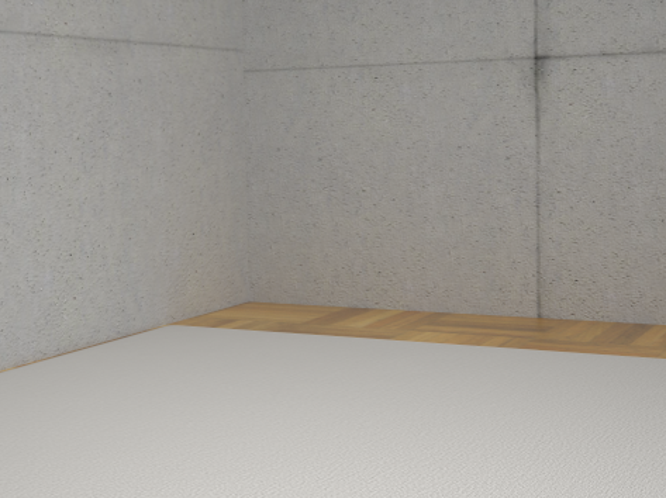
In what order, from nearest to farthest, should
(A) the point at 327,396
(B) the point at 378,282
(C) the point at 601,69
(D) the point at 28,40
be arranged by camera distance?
(A) the point at 327,396
(D) the point at 28,40
(C) the point at 601,69
(B) the point at 378,282

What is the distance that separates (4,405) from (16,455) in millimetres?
598

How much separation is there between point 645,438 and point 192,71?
2.81 m

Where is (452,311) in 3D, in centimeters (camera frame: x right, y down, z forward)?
(52, 27, 547)

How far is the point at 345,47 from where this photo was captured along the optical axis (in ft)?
18.2

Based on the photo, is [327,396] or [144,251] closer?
[327,396]

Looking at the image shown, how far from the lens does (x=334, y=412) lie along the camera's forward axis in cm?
364

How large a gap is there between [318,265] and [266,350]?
1155 millimetres

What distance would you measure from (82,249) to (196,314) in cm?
89

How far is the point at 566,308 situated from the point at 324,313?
104 cm

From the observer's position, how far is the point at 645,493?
2.85 metres

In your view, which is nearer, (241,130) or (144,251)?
(144,251)

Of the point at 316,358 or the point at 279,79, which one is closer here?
the point at 316,358

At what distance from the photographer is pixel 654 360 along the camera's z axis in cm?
435

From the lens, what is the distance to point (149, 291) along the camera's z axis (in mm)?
5148

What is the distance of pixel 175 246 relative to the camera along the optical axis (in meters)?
5.31

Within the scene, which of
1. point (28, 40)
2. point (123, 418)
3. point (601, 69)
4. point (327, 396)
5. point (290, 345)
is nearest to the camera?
point (123, 418)

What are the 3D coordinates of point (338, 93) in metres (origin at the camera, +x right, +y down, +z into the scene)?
(0.02, -0.70, 5.60)

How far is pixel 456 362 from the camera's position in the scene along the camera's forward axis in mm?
4372

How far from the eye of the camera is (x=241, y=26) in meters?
5.77

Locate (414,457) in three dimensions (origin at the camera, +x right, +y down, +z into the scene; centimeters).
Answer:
(20, 52, 315)

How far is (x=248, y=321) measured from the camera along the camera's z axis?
5323 millimetres

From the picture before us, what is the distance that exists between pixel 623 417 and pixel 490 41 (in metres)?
2.19
